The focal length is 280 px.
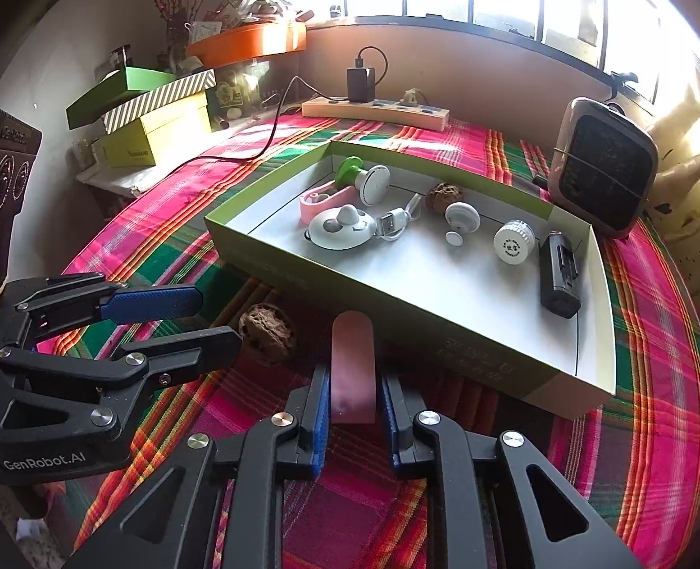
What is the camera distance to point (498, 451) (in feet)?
0.194

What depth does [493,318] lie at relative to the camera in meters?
0.143

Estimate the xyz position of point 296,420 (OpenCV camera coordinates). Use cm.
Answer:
(-1.6, 4.1, 7.6)

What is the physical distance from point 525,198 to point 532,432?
0.165 metres

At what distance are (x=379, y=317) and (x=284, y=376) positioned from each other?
5.4 cm

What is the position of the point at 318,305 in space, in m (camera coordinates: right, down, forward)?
(-0.017, 0.011, 0.147)

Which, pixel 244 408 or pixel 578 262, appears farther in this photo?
pixel 578 262

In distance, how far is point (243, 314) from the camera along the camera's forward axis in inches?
4.81

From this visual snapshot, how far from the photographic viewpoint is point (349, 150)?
23.2 centimetres

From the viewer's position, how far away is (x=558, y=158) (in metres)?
0.205

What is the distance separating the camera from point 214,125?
460 millimetres

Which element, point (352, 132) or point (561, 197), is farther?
point (352, 132)

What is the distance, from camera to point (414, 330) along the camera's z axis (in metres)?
0.115

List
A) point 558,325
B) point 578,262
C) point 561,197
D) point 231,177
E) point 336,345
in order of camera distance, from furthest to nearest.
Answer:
point 231,177 → point 561,197 → point 578,262 → point 558,325 → point 336,345

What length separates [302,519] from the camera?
8.2 cm

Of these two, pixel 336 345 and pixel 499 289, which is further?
pixel 499 289

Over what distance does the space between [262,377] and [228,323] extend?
0.042 meters

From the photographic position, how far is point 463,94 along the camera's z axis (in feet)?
1.406

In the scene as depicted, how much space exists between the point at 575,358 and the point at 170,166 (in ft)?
1.745

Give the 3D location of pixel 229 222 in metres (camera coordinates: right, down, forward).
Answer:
(-0.081, -0.042, 0.171)

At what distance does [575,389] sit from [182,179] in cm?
41.6

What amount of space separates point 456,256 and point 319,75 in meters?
0.616

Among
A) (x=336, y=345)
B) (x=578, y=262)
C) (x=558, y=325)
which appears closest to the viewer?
(x=336, y=345)
